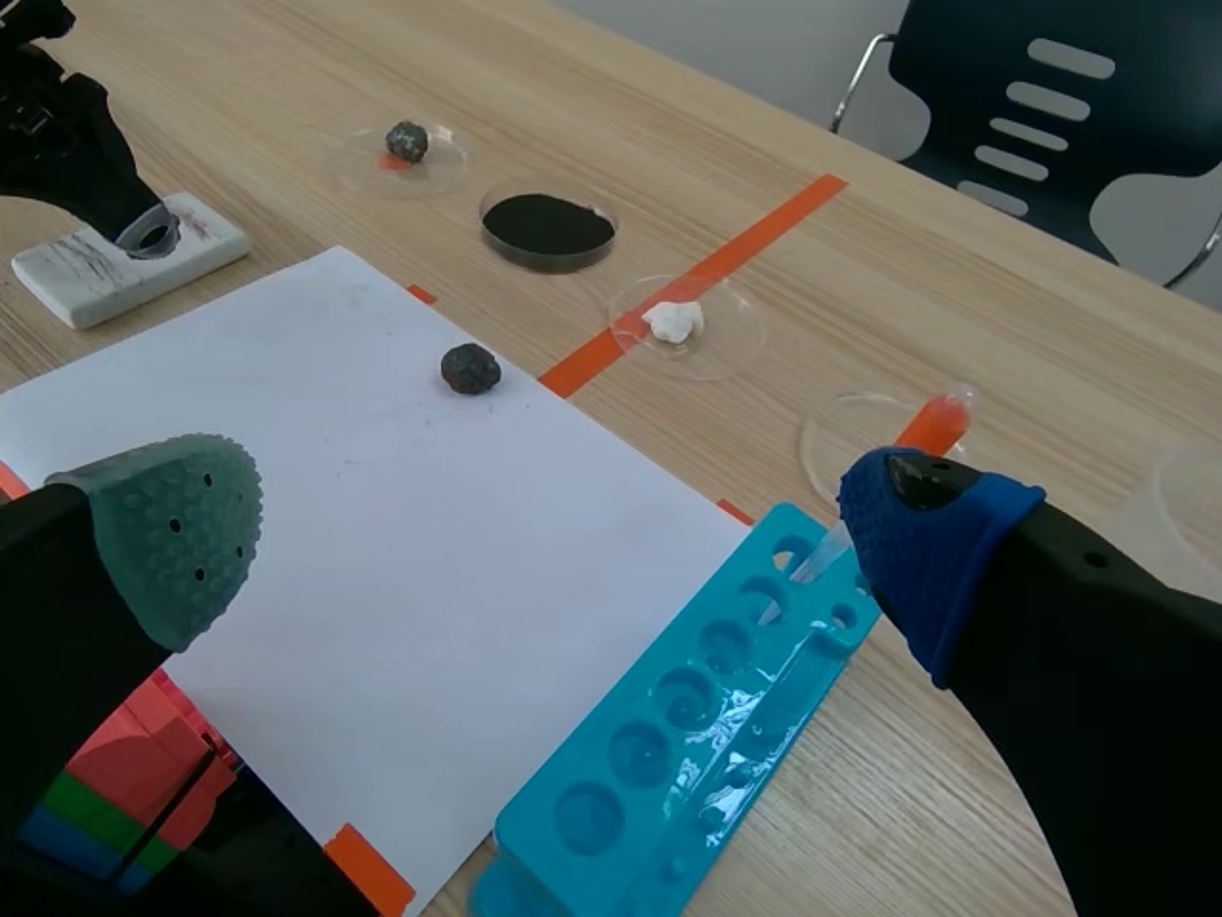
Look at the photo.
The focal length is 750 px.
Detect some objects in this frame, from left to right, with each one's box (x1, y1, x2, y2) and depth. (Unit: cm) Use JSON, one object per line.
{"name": "white paper sheet", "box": [0, 250, 745, 915], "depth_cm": 30.8}
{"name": "white rectangular block", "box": [13, 193, 250, 329], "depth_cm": 38.1}
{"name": "orange tape strip", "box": [323, 823, 416, 917], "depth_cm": 24.5}
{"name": "petri dish", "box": [328, 124, 470, 201], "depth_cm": 49.5}
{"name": "dark gray rock", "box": [386, 120, 430, 164], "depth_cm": 48.3}
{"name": "blue test tube rack", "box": [470, 504, 880, 917], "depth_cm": 19.5}
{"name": "petri dish", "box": [479, 178, 619, 273], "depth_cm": 46.7}
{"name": "orange tape strip", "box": [538, 176, 846, 397], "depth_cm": 39.8}
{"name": "petri dish", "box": [607, 275, 768, 380], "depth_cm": 42.7}
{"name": "white chunk", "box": [643, 302, 705, 344], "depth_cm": 41.2}
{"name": "petri dish", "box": [798, 392, 970, 504], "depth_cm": 39.0}
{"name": "black chair", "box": [831, 0, 1222, 262], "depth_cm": 97.1}

